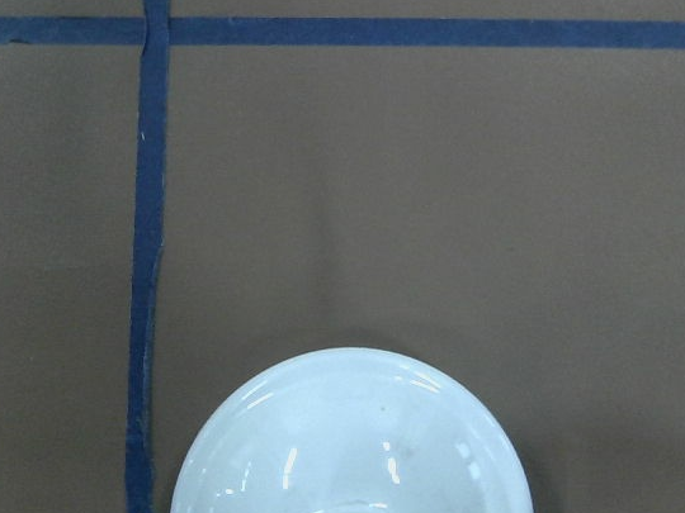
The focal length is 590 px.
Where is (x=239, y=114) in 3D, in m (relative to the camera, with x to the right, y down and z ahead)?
(-0.034, -0.047, 0.198)

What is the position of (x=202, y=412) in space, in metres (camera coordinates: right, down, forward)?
(-0.045, 0.050, 0.188)

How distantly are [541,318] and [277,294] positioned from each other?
3.38 inches

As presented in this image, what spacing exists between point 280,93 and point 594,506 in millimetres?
168

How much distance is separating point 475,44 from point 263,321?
0.381 ft

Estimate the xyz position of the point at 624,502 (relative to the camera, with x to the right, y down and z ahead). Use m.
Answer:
(0.089, 0.078, 0.184)

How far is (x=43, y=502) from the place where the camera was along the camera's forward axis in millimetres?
186

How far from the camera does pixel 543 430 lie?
0.187m

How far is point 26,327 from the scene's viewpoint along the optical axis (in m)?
0.192

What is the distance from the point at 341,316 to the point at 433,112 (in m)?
0.074

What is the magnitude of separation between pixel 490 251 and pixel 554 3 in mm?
88

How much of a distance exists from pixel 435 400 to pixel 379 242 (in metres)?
0.053

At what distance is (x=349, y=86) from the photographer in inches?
7.81

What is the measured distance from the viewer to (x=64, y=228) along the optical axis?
0.195m

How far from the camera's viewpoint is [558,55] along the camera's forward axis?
19.9cm

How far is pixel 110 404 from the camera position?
189 mm

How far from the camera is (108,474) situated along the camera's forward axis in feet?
0.612

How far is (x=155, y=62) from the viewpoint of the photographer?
0.656 ft
